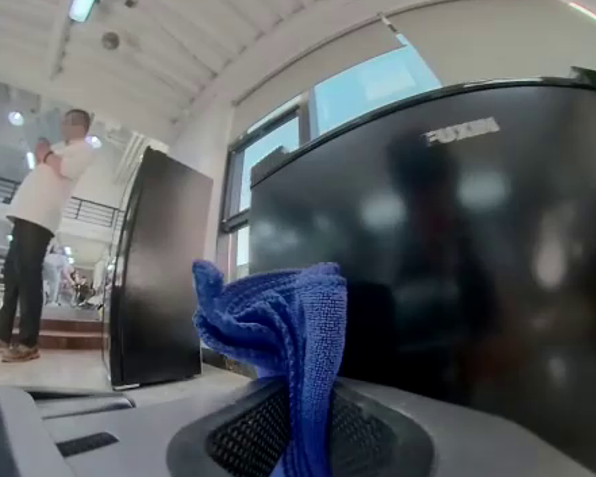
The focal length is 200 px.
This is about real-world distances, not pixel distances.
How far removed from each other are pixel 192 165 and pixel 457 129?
2.161m

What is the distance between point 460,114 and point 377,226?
10.0 centimetres

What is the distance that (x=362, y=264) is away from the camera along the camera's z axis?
5.13 inches

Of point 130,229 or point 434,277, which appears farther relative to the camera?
point 130,229

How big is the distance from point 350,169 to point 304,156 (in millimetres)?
50

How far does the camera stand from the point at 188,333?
2.703ft

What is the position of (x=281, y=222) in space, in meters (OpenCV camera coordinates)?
(-0.014, -0.014, 0.178)

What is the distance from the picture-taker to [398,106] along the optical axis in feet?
0.448

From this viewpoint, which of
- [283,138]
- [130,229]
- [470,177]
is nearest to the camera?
[470,177]

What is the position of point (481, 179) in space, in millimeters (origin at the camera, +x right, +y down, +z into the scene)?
(106, -39, 95)

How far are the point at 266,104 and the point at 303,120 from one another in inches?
22.00

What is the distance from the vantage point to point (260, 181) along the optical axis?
21.5 centimetres

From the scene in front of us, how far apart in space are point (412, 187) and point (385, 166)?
0.025 meters

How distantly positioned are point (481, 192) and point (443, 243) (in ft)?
0.127

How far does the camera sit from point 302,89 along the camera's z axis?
1.499m

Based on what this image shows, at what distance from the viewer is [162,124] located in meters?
2.577

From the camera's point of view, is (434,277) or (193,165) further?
(193,165)

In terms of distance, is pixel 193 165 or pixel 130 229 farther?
pixel 193 165

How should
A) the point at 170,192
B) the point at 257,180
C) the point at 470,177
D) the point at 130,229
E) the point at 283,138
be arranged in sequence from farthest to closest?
the point at 283,138, the point at 170,192, the point at 130,229, the point at 257,180, the point at 470,177

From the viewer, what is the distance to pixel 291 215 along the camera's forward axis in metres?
0.174

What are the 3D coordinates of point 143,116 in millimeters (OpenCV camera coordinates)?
(-2131, -1787, 2360)

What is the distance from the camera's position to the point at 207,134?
185.9 centimetres

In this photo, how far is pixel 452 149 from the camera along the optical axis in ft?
0.358
